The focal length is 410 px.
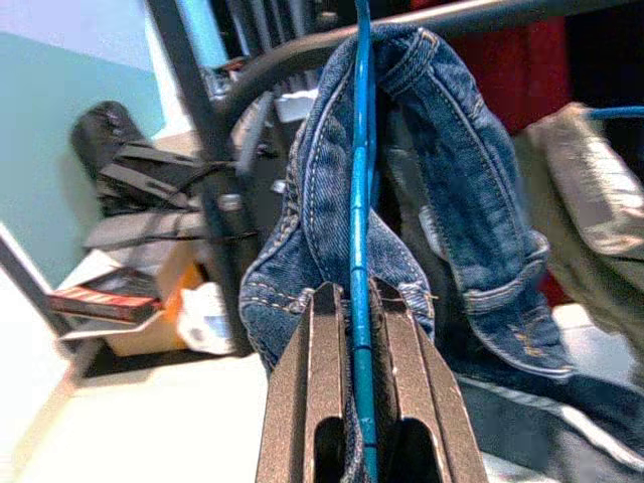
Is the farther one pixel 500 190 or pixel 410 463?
pixel 500 190

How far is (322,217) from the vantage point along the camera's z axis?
0.130 metres

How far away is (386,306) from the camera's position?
90mm

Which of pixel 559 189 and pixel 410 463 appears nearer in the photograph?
pixel 410 463

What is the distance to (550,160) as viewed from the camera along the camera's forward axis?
12.02 inches

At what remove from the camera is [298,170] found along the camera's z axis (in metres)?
0.134

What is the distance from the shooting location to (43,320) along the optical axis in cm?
106.5

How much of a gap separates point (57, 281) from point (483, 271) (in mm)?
1211

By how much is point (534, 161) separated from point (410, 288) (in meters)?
0.241

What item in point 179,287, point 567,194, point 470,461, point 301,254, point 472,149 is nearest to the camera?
point 470,461

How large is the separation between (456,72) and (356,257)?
0.395ft

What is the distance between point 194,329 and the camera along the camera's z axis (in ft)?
3.464

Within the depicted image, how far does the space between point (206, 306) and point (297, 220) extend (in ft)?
3.202

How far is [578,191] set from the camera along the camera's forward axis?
11.30 inches

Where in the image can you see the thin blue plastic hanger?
(361, 181)

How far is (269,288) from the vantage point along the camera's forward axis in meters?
0.133

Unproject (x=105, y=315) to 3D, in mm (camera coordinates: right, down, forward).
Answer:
(-543, 187, 1009)

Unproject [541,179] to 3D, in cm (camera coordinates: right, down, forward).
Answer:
(17.2, -4.8, 32.0)
